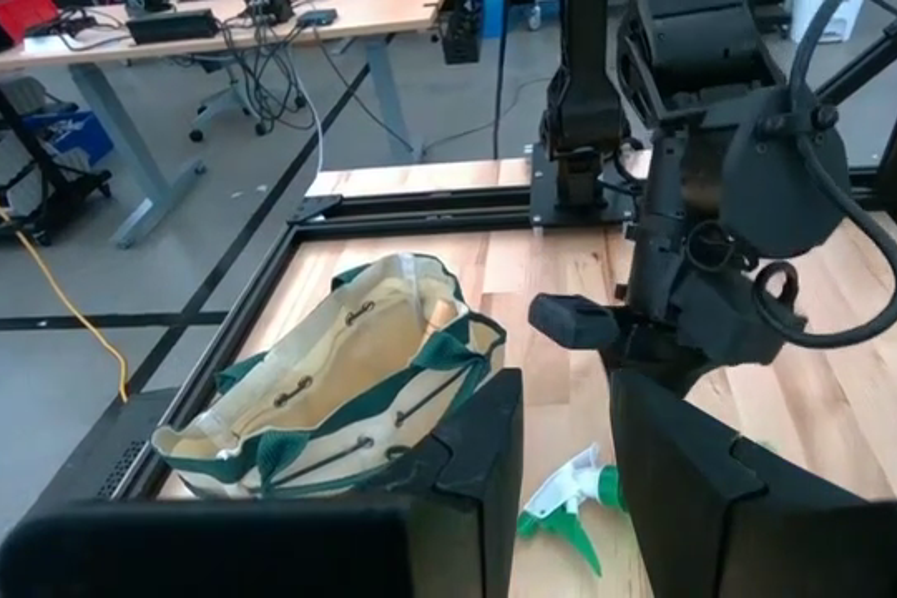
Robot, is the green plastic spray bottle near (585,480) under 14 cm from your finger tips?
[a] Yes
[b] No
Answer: [b] No
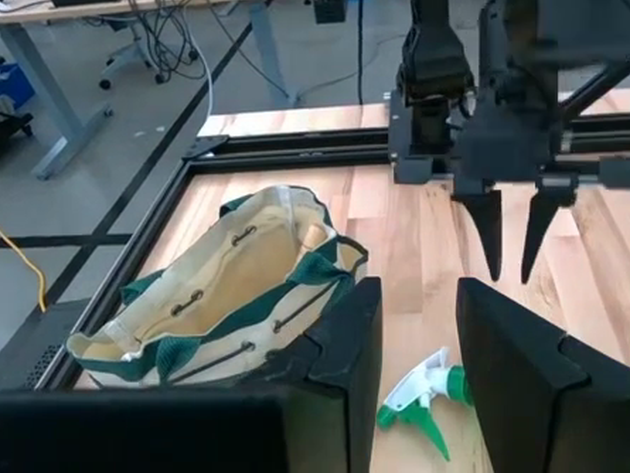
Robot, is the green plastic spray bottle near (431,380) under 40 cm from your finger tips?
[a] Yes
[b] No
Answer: [a] Yes
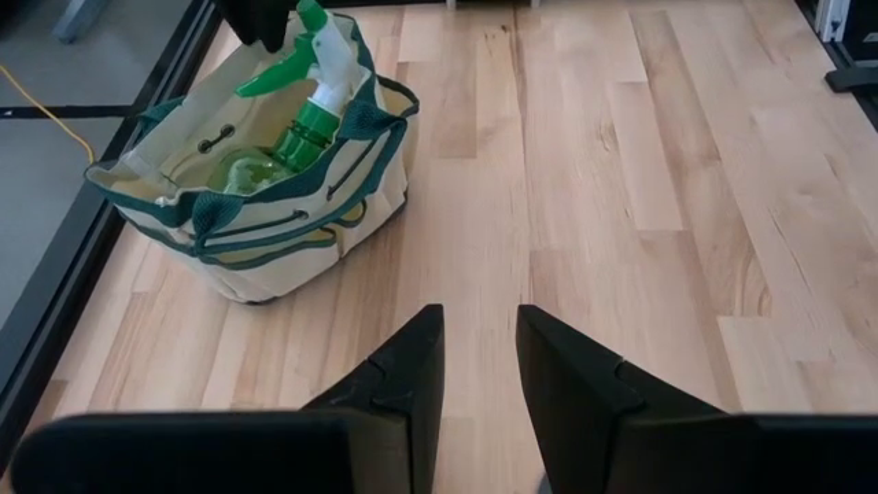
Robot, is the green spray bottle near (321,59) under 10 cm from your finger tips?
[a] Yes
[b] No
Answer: [b] No
